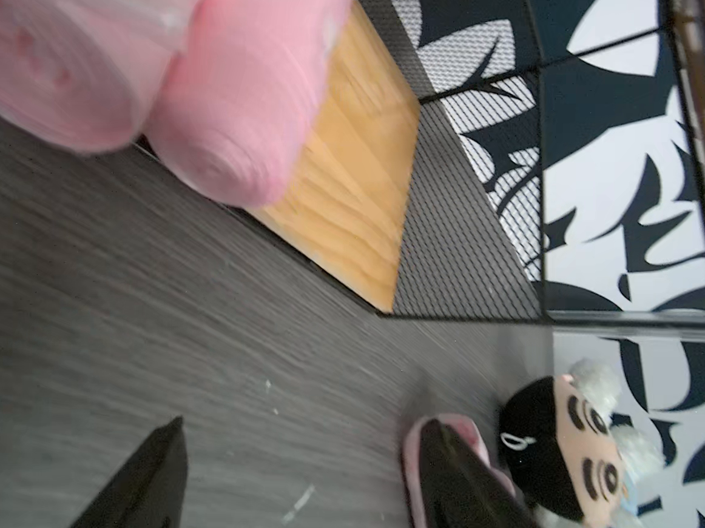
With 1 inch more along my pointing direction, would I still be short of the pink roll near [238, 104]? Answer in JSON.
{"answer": true}
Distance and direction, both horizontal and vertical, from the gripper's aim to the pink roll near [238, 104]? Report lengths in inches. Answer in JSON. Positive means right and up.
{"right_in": -0.6, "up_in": 2.6}
